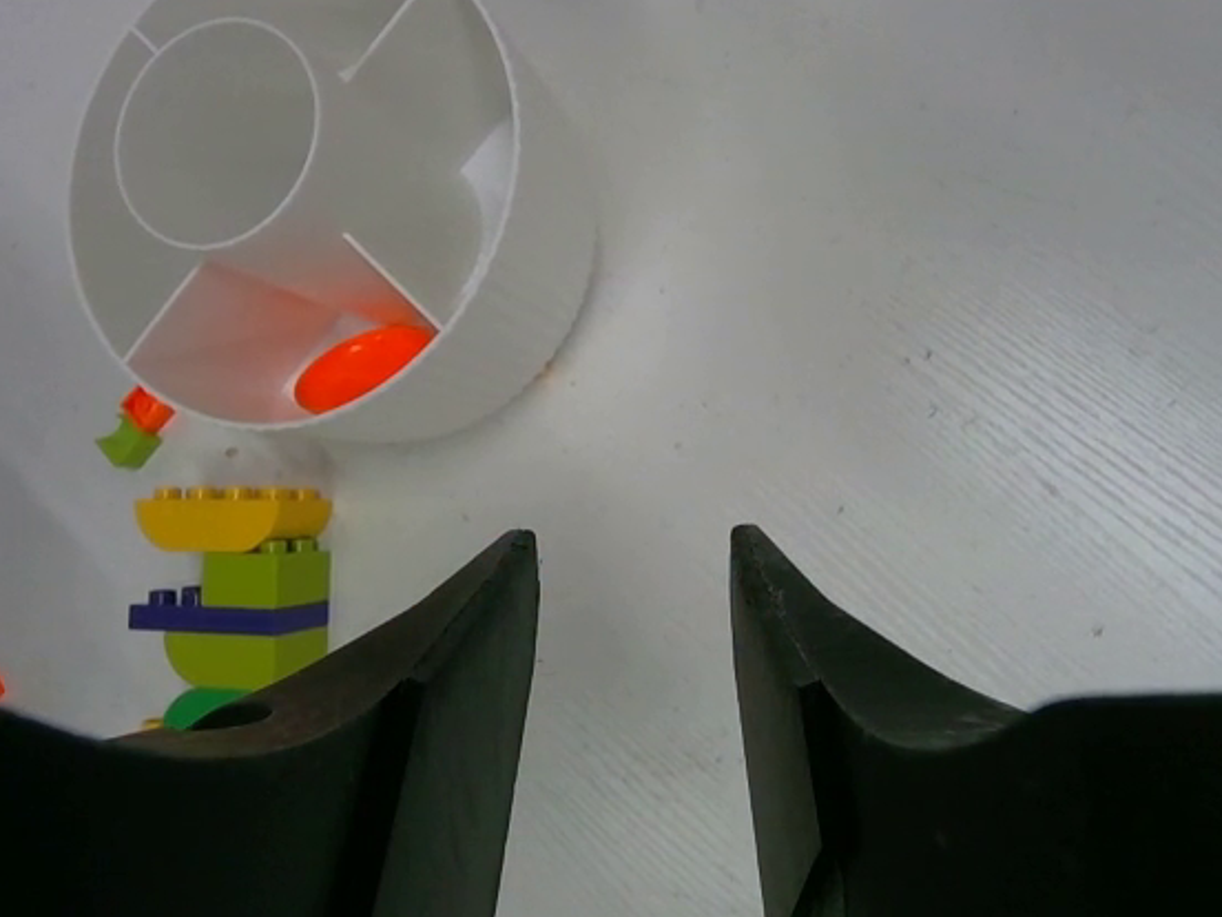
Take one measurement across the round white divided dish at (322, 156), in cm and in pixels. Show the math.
Real span: about 15.8 cm
Edge pixels: (75, 150), (592, 209)
Span in the image = sqrt((592 - 75)^2 + (209 - 150)^2) = 520 px
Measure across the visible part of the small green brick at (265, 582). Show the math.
Real span: about 2.3 cm
Edge pixels: (265, 543), (265, 608)
Span in the image = 608 - 543 = 65 px
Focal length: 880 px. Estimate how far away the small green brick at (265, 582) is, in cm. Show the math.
Distance from the camera = focal length * real span / span in the image = 880 * 2.3 / 65 = 31.1 cm
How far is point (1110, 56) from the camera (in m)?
0.284
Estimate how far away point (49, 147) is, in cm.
38.8
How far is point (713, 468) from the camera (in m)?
0.304
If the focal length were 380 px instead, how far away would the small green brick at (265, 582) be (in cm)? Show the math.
Distance from the camera = focal length * real span / span in the image = 380 * 2.3 / 65 = 13.4 cm
